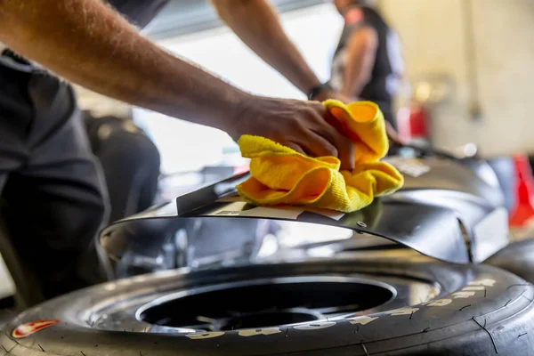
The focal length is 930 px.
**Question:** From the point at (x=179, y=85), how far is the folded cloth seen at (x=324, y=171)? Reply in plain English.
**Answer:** About 0.23 m apart.

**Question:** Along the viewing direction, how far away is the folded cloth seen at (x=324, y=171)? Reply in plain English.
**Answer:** It's about 1.27 m away.

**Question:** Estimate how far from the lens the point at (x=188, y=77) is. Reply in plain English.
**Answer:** It's 1.29 m away.

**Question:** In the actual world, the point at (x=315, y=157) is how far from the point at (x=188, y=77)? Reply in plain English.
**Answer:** Roughly 0.21 m.

